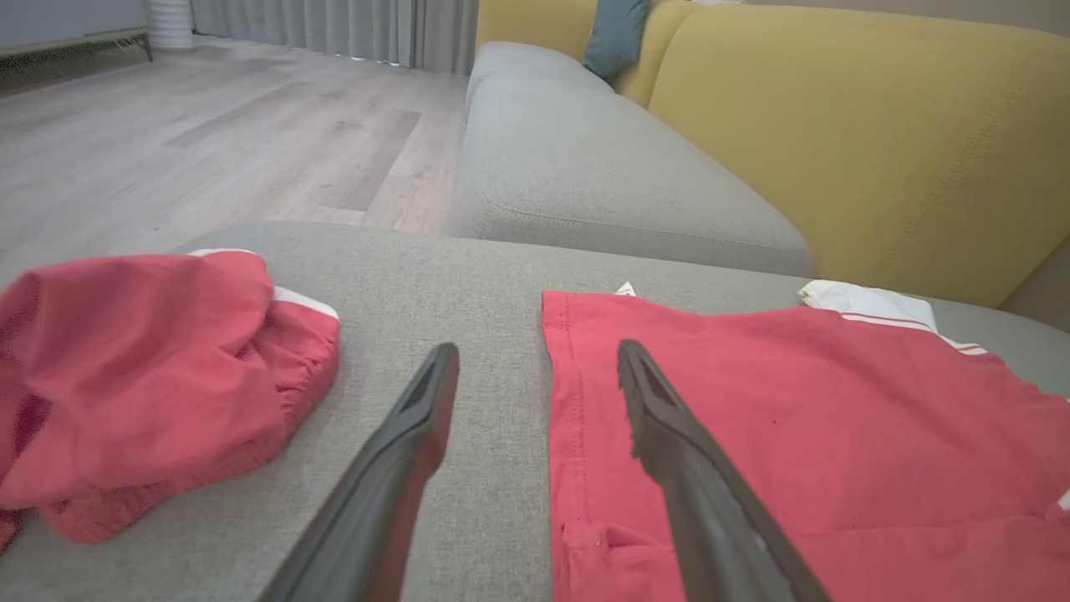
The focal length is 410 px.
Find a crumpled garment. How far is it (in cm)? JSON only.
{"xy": [143, 377], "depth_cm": 13.9}
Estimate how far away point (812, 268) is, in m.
0.660
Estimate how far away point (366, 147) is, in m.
1.571
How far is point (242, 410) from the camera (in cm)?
14.7
